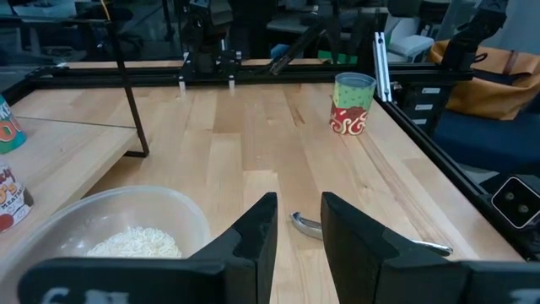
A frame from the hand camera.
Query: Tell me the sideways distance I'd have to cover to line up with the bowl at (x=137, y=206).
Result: left 14.6 cm
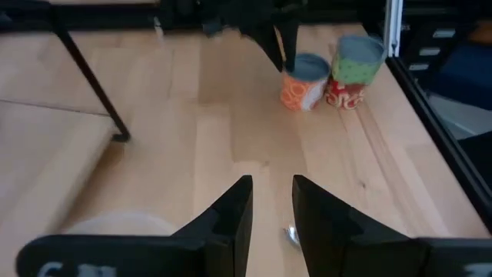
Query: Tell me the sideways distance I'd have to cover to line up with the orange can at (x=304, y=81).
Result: right 6.3 cm
